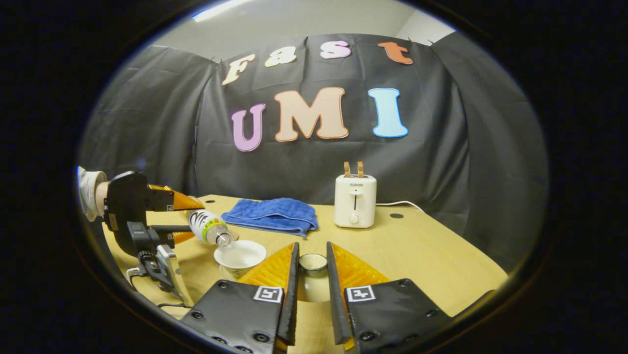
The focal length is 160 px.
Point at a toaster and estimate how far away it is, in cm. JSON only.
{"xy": [355, 200], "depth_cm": 44.0}
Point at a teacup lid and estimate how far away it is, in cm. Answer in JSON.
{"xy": [312, 262], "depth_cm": 11.8}
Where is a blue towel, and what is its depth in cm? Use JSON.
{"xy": [270, 216], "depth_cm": 47.4}
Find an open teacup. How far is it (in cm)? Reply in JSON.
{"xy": [240, 255], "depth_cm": 20.6}
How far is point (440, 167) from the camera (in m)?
0.543
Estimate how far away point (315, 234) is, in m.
0.429
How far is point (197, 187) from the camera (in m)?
0.970
